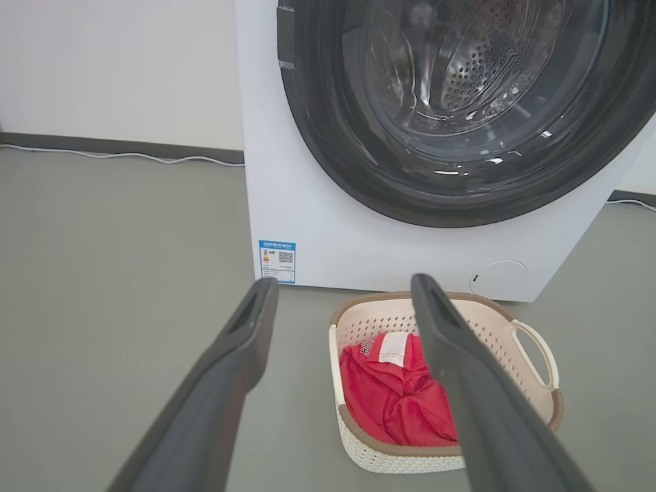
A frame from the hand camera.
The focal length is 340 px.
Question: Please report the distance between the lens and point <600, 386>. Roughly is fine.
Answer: Approx. 57 cm.

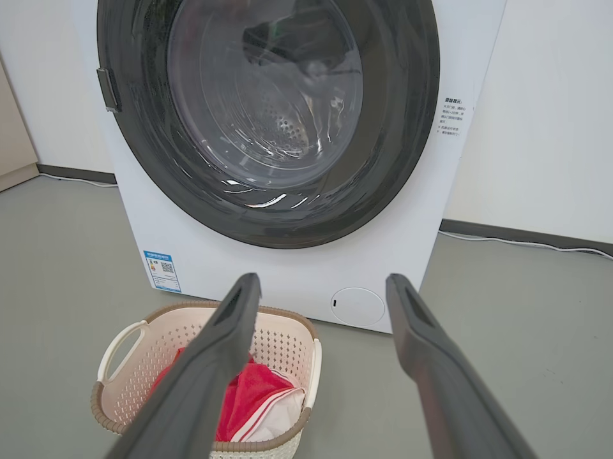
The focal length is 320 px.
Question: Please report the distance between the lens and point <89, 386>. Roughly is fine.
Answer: Approx. 57 cm.

